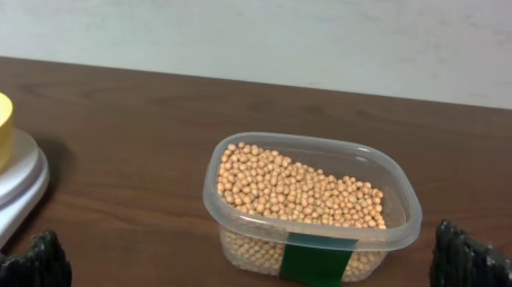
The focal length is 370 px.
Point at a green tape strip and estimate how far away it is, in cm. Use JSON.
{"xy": [314, 264], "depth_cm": 26.8}
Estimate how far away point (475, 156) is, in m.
0.468
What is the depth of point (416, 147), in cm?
47.5
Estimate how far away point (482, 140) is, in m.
0.505
